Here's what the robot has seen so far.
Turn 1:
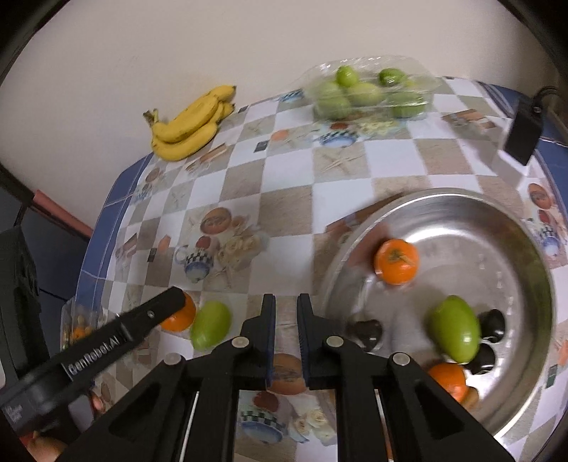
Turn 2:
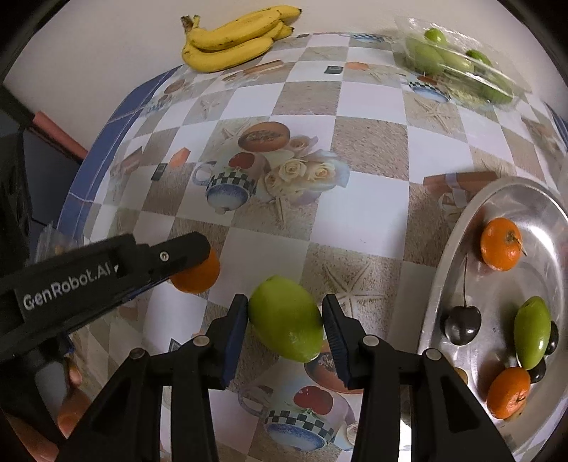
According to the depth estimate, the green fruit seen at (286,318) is 4.2 inches from the camera.
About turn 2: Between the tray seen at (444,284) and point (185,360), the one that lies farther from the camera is the tray seen at (444,284).
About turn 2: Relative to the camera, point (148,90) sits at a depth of 14.2 inches.
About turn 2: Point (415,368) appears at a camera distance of 2.4 inches.
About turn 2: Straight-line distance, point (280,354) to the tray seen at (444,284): 3.8 inches.
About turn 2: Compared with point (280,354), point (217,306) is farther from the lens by 1.9 inches.
